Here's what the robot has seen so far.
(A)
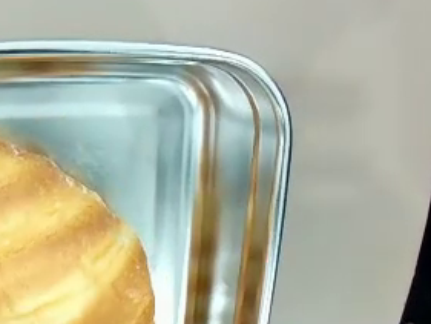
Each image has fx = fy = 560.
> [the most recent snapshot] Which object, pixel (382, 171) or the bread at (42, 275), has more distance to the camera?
Pixel (382, 171).
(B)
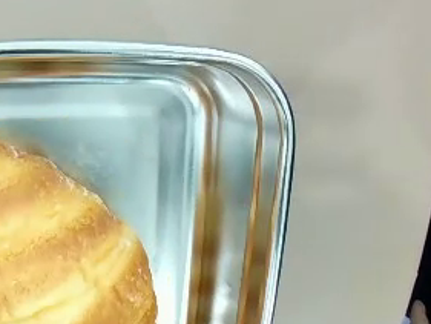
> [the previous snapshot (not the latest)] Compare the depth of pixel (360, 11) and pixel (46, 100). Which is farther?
Pixel (360, 11).
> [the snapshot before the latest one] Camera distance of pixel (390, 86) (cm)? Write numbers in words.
Twenty-six centimetres.
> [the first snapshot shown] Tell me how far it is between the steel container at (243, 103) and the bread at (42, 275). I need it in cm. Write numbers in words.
Nine centimetres.
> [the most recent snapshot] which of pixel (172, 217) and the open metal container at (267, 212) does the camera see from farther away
Pixel (172, 217).
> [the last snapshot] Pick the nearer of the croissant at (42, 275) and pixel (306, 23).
The croissant at (42, 275).
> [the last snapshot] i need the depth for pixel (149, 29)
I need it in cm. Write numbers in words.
Twenty-one centimetres.
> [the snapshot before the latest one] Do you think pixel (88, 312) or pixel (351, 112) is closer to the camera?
Pixel (88, 312).
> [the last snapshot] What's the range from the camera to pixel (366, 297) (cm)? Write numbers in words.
Twenty-eight centimetres.
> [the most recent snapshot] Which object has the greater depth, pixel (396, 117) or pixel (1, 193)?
Pixel (396, 117).
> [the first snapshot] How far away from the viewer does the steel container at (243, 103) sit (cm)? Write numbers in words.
Nineteen centimetres.
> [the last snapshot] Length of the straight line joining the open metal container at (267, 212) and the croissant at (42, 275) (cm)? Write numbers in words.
Eight centimetres.
